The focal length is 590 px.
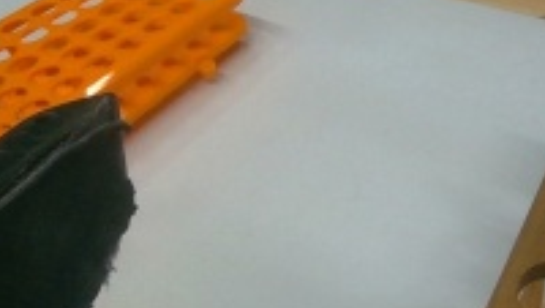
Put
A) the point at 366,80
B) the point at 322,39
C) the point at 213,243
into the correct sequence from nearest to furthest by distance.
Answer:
1. the point at 213,243
2. the point at 366,80
3. the point at 322,39

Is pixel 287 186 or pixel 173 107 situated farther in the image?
pixel 173 107

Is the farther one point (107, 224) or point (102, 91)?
point (102, 91)

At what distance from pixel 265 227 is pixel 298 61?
0.453 feet

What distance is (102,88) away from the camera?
0.343 meters

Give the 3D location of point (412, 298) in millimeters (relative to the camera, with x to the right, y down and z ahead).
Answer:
(63, 64, 266)

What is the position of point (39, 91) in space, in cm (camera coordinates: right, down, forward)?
(-12.7, -3.6, 34.6)

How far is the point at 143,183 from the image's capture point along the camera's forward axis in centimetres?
34.9

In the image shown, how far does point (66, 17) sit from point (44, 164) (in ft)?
1.237

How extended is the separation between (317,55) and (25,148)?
0.344 m

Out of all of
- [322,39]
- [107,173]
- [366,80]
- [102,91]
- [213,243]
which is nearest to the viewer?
[107,173]

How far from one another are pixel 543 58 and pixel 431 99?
82 mm

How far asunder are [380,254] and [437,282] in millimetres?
30

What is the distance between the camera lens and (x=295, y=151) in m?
0.344

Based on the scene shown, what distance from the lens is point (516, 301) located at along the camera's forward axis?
0.164 meters

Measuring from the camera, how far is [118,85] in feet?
1.148

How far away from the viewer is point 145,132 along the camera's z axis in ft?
1.246

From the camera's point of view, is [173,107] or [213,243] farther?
[173,107]

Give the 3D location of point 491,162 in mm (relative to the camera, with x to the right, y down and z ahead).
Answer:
(118, 5, 310)

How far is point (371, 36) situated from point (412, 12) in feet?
0.138

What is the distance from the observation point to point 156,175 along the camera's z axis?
1.153 ft

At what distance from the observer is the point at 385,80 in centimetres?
37.3

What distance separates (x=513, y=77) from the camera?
351mm
